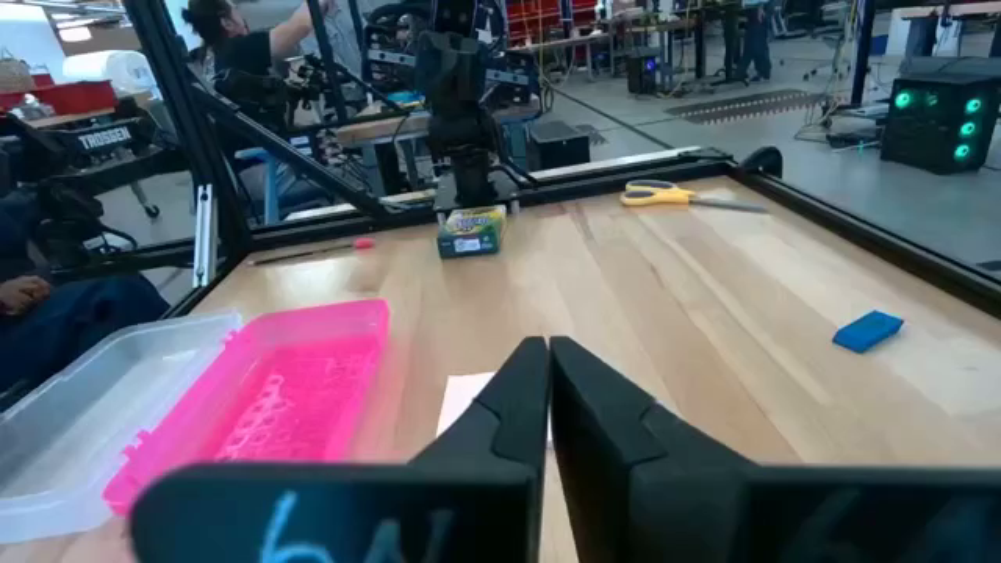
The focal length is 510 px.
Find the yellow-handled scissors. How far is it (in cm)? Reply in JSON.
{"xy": [648, 193], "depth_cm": 67.8}
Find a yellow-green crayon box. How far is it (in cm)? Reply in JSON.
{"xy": [471, 233], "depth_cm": 59.5}
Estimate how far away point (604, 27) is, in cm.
417.6
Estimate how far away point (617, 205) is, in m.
0.68
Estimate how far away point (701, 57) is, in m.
4.09
